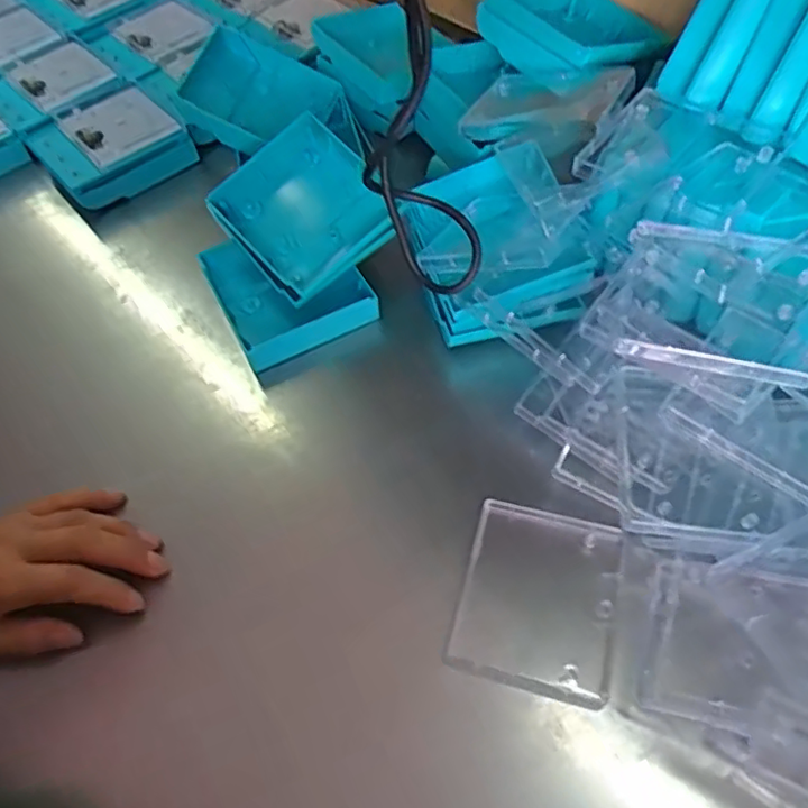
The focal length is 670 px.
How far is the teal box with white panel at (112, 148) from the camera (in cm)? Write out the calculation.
Endpoints: (54, 179), (173, 117)
Real size ≈ 12.1 cm
Apparent size = √((173 − 54)² + (179 − 117)²) = 134 px
Distance = focal length × real size ÷ apparent size = 670 × 12.1 ÷ 134 = 60.5 cm
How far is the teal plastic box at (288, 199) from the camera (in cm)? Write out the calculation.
Endpoints: (261, 149), (358, 264)
Real size ≈ 11.1 cm
Apparent size = √((358 − 261)² + (264 − 149)²) = 150 px
Distance = focal length × real size ÷ apparent size = 670 × 11.1 ÷ 150 = 49.6 cm
